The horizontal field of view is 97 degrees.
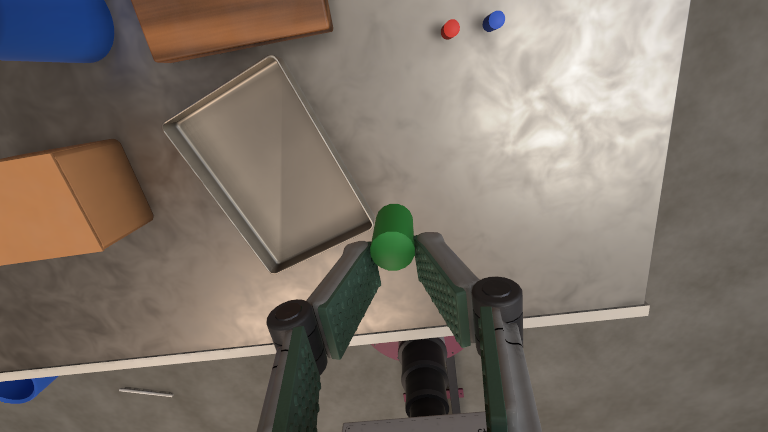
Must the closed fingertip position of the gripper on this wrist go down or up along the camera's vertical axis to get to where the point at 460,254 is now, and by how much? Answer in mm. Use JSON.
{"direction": "down", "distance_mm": 41}

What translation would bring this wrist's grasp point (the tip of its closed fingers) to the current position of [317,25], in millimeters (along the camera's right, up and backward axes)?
(-89, 263, -269)

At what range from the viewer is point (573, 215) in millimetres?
547

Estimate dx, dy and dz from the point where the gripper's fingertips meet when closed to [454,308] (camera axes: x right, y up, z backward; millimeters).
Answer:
(19, -7, 39)

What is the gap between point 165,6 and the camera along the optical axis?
42.3 centimetres

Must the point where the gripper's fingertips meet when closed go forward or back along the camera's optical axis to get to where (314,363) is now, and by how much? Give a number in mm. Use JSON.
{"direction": "back", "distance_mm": 41}

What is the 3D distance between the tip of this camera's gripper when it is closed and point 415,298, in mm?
484

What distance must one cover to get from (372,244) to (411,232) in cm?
2.0

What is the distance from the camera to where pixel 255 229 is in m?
0.575

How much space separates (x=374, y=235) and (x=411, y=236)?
0.055ft

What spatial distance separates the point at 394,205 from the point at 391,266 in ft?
0.121

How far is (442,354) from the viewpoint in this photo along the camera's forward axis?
1086mm

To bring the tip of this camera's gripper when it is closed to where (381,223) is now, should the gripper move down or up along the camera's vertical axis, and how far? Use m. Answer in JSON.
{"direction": "up", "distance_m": 0.021}

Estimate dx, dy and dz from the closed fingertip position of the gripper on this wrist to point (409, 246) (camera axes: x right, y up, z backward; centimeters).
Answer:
(0.6, 1.1, 0.7)

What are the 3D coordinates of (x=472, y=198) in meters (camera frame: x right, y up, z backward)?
(0.141, 0.028, -0.542)

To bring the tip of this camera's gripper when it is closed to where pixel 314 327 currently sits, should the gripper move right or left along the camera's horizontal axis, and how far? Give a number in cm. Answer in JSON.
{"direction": "left", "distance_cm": 3.0}

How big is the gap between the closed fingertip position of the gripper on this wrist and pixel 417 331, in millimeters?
527

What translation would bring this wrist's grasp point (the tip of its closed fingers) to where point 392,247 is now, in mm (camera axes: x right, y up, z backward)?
(-2, 11, 8)

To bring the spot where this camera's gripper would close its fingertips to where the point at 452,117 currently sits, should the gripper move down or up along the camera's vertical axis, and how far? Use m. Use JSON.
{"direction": "up", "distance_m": 0.168}

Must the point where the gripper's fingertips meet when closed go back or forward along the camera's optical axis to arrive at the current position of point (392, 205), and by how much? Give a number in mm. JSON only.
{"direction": "forward", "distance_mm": 20}
